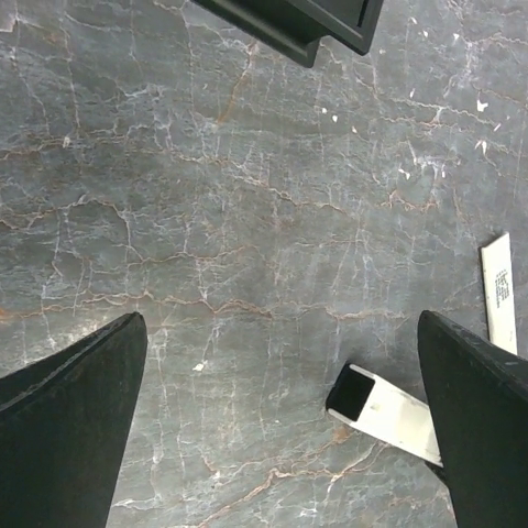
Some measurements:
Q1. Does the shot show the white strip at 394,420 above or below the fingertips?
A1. below

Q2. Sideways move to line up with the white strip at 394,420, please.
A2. right: 0.061 m

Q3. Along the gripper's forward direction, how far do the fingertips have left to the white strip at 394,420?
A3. 0.019 m

